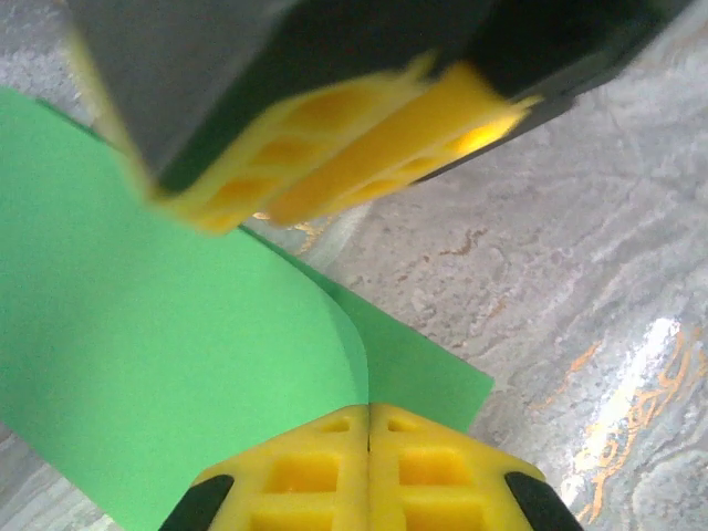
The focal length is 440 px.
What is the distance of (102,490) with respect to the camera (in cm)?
13.6

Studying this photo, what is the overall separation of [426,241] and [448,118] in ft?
0.228

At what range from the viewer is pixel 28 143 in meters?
0.160

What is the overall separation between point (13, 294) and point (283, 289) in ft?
0.321

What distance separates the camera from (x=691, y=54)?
13.5 cm

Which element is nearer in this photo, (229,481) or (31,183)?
(229,481)

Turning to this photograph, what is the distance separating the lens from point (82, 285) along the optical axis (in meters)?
0.147

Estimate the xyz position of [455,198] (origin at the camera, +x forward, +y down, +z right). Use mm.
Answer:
(138, -22, 30)

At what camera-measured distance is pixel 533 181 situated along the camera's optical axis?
13.6 cm

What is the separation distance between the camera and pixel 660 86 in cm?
13.5

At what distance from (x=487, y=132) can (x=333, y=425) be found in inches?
2.41

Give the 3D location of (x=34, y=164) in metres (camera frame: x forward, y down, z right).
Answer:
(0.158, -0.037, -0.119)

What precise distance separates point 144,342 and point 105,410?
25 mm

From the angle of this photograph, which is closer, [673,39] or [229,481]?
[229,481]

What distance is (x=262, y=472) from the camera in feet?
0.211

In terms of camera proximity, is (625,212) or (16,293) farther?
(16,293)

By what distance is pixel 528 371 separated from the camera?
0.416 ft

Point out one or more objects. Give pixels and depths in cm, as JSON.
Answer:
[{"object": "paper", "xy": [166, 365], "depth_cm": 13.8}]
